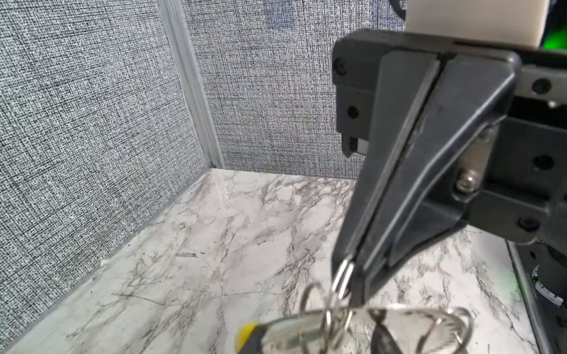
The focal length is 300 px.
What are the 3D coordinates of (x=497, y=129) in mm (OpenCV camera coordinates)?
(74, -16, 94)

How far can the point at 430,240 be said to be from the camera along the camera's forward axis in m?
0.107

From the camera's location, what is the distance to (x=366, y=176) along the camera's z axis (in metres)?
0.084

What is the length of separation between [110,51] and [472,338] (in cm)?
78.0

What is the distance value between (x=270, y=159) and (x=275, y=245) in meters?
0.339

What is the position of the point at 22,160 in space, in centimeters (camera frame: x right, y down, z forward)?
(-41.3, -2.6, 52.6)

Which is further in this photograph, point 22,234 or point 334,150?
point 334,150

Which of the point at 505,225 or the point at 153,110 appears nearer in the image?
the point at 505,225

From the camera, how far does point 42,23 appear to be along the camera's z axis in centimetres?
53.1

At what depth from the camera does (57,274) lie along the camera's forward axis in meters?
0.571

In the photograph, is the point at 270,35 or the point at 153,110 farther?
the point at 153,110

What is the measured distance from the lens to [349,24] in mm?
597

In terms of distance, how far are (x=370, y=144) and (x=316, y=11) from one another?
612 mm

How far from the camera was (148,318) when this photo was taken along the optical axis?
0.478 m

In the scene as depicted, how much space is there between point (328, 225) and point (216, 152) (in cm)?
46.6

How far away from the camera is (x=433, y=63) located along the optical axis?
0.097 metres

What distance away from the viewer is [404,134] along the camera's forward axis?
0.087m
